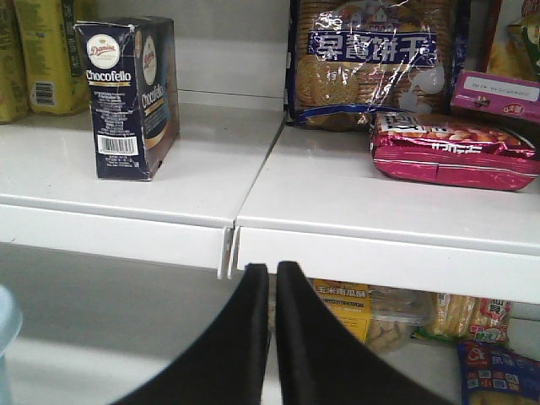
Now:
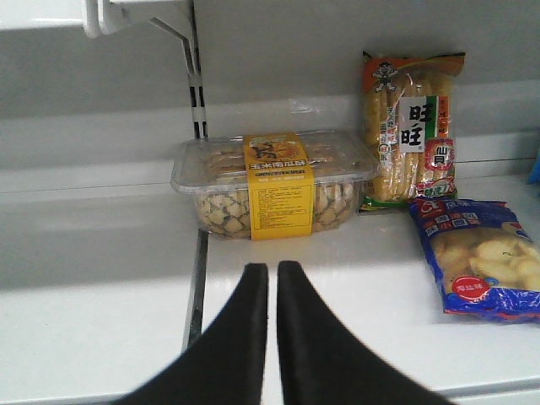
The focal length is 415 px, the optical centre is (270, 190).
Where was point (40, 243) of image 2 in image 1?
[138, 307]
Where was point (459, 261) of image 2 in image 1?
out of view
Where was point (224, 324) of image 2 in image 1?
on the gripper
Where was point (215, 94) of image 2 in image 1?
hidden
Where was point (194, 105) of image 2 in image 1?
hidden
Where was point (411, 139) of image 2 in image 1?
hidden
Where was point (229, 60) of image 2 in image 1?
hidden
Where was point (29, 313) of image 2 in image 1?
[125, 379]
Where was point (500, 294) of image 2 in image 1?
out of view
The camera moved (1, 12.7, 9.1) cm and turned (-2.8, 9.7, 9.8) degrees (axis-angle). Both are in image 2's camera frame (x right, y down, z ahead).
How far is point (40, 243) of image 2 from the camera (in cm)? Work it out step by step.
Same point in image 1: (138, 307)
Lens distortion: small
Corrected for the turn = (138, 307) rotated by (2.8, -9.7, -9.8) degrees = (80, 320)
Parallax in y = 320 - 243 = 77 px
Pixels from centre = 320 - 190 = 130 px
Depth = (focal length * move down - pixels from centre * move ahead) / parallax = (415 * 12.7 - 130 * 9.1) / 77 = (5270.5 - 1183) / 77 = 4087.5 / 77 = 53.1 cm
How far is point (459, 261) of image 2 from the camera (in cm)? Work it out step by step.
Same point in image 1: out of view, so can't triangulate
Estimated depth: about 40.9 cm
